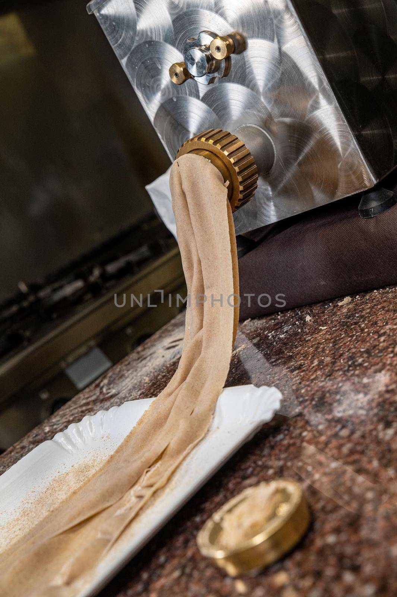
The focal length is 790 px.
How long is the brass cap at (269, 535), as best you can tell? About 6.1 cm, I think.
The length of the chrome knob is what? Estimated 6.7 cm.
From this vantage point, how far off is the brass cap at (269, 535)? I'd say 42.5 cm.
